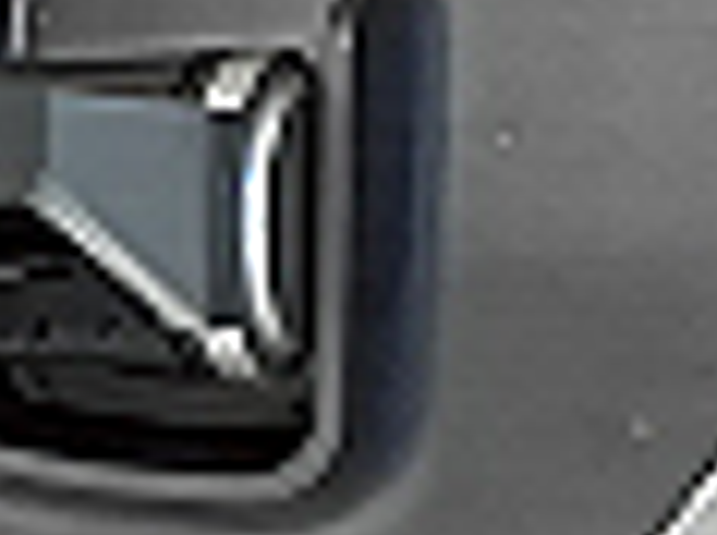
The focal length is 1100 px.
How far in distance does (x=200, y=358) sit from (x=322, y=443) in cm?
5.5

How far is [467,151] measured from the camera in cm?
41.7

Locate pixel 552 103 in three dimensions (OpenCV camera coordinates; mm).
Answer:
(70, -60, 412)

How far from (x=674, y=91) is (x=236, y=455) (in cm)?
21.5

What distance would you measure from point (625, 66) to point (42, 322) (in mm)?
229

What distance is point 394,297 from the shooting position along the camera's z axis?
1.371 ft

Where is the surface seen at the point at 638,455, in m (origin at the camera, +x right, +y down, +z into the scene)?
(0.094, 0.065, 0.395)

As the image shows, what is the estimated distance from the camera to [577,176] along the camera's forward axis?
0.408 m

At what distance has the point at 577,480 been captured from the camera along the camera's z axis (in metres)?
0.399

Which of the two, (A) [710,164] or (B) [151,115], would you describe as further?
(A) [710,164]

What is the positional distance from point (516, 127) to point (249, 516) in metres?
0.183

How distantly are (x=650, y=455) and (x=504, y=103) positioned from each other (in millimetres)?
135

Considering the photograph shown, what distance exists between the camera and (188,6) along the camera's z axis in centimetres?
50.0

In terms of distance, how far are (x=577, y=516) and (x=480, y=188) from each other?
12.2 cm

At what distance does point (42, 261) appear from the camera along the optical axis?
1.098 ft

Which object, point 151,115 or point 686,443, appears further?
point 686,443

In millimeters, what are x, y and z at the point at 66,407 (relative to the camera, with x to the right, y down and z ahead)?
(-139, 67, 510)

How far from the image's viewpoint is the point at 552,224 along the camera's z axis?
16.03 inches

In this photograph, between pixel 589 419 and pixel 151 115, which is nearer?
pixel 151 115

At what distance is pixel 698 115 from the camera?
40.1 centimetres

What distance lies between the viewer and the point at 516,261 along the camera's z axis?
409 mm
